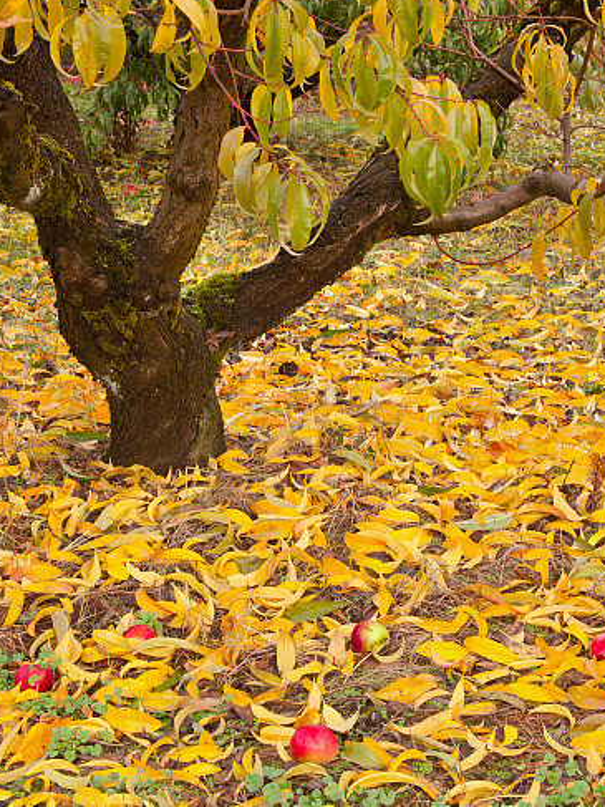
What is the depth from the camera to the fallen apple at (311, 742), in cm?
183.7
